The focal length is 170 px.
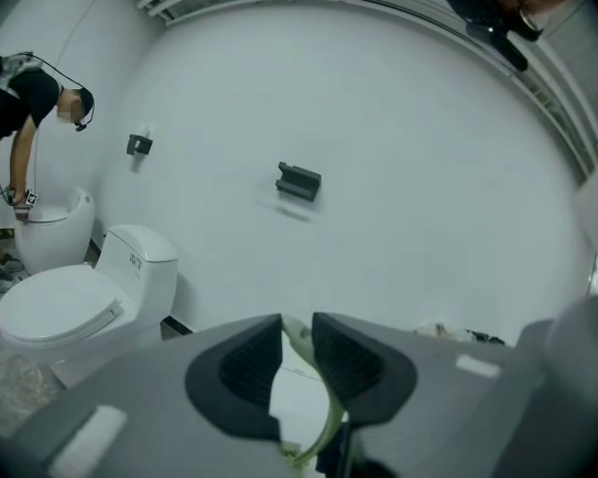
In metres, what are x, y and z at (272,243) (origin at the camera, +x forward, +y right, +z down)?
(0.720, -0.116, 0.022)

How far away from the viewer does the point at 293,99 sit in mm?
652

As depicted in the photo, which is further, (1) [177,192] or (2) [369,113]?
(1) [177,192]

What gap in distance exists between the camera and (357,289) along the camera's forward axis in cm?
68.5

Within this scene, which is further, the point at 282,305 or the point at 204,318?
the point at 204,318

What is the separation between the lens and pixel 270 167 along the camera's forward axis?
0.696 metres

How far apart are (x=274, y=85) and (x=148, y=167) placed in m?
0.940

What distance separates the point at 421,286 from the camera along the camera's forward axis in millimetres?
644

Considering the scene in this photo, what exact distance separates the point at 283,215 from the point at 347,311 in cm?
51.1

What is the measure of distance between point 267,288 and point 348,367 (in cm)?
70.3

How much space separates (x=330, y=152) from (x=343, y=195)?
197mm

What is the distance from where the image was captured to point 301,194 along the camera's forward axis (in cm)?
62.8

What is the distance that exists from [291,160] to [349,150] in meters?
0.258

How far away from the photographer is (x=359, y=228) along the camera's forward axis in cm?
66.6

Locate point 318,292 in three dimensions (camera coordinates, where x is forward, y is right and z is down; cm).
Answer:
(70.8, 8.7, 23.5)

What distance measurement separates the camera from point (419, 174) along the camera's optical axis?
60.9cm

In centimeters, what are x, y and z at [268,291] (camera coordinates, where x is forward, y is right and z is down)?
(73.9, -14.1, 24.2)

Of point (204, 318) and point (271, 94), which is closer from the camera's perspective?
point (271, 94)

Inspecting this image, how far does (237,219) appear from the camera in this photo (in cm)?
73.5

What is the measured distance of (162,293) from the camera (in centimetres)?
56.3

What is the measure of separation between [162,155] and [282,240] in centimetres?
93.4
